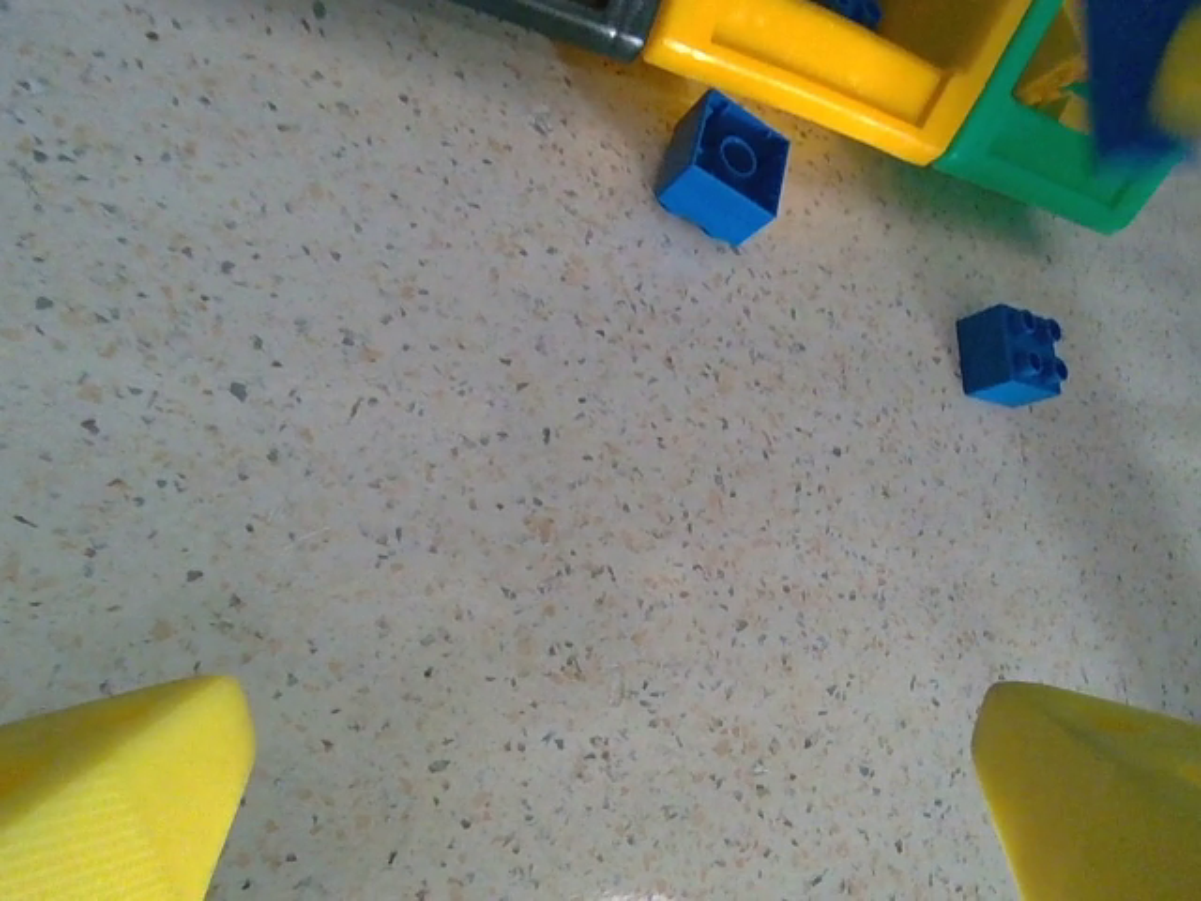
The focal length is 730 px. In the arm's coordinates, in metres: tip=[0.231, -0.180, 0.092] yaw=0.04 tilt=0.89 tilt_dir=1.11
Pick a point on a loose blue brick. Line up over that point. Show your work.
Loose blue brick: pixel (725, 166)
Going straight down, the gripper lands at: (425, 691)
Gap right in the picture ≈ 0.072 m
Gap up in the picture ≈ 0.146 m
Picture right, in the arm's axes = (cos(yaw), sin(yaw)) = (cos(0.04), sin(0.04)) = (0.999, 0.040)
Picture up, in the arm's axes = (-sin(yaw), cos(yaw)) = (-0.040, 0.999)
Move = gap right * picture right + gap up * picture up = 0.072 * (0.999, 0.040) + 0.146 * (-0.040, 0.999) = (0.066, 0.149) m
Target = tip + move = (0.231, -0.180) + (0.066, 0.149) = (0.297, -0.031) m
Distance to move = sqrt(0.066^2 + 0.149^2) = 0.163 m
Lined up before moving (within 0.02 m)? 0.163 >= 0.02, so no
